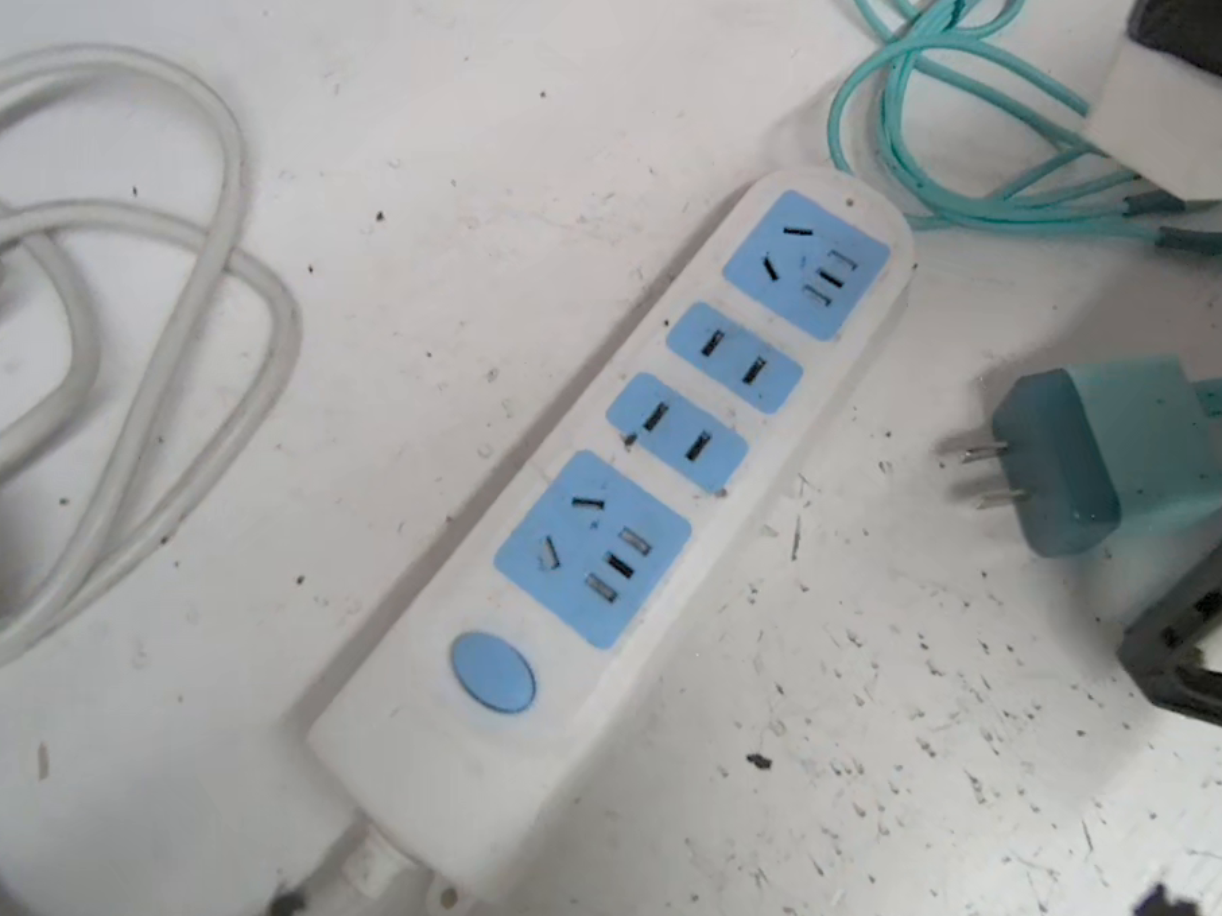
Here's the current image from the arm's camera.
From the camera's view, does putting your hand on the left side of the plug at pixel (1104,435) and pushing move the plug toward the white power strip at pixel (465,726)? No
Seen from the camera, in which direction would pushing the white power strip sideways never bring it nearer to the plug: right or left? Left
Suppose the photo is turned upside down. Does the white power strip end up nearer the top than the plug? Yes
